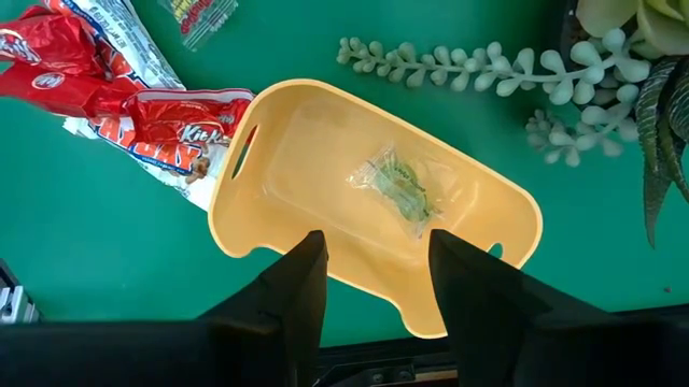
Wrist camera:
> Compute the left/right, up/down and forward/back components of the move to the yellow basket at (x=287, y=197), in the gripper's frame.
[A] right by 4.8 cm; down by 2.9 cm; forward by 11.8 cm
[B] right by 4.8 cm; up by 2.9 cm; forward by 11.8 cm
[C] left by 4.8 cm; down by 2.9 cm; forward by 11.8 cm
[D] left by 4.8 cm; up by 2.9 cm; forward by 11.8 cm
C
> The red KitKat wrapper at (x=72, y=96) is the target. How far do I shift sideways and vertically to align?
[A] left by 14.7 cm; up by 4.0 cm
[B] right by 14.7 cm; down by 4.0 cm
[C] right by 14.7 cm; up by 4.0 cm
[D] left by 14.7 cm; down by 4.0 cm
A
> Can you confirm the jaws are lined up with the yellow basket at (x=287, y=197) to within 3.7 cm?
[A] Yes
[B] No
B
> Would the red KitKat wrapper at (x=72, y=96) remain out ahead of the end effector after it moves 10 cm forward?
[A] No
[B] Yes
A
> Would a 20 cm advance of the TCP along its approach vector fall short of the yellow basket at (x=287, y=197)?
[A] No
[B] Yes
A
